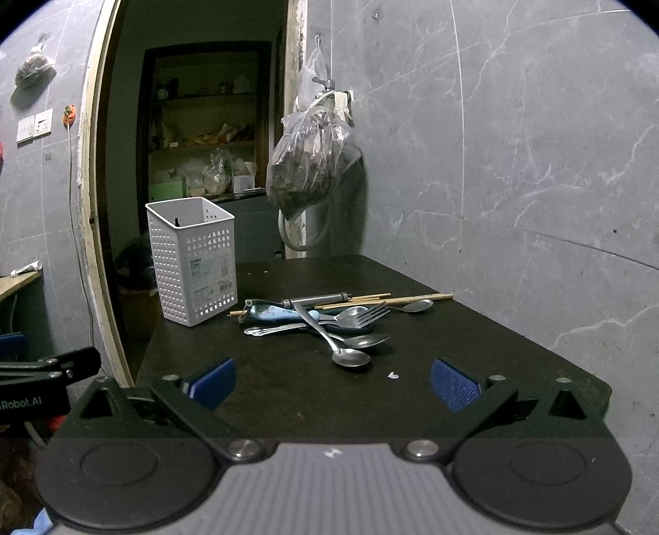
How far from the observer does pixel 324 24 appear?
79.7 cm

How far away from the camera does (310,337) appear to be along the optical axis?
1.246 ft

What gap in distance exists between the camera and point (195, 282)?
391mm

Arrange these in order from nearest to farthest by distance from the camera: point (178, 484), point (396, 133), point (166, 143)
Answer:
point (178, 484), point (396, 133), point (166, 143)

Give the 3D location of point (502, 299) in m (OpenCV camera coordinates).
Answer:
(0.252, 0.020, 0.407)

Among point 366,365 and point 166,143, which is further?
point 166,143

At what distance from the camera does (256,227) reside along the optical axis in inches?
52.07

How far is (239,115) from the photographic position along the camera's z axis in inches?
73.79

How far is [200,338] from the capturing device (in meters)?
0.369

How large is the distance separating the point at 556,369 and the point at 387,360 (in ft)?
0.698

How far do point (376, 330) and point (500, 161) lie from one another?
30.4 centimetres

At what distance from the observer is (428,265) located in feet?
1.883

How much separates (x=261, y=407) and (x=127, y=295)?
5.753 feet

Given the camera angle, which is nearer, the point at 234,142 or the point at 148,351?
the point at 148,351

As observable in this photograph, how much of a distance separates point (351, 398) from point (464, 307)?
29.9 centimetres

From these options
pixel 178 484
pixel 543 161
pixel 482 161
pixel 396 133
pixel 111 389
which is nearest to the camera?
pixel 178 484

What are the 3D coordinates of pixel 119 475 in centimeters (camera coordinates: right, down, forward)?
(-4.0, 3.5, 3.8)

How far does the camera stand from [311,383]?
29.2 centimetres

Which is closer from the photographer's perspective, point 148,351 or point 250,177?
point 148,351

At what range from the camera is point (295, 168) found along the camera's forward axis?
0.674 m

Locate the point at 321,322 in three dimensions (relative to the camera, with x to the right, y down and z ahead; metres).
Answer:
(-0.016, 0.046, 0.386)

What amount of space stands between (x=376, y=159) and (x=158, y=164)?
1777mm

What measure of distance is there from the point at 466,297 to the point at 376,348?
0.722ft
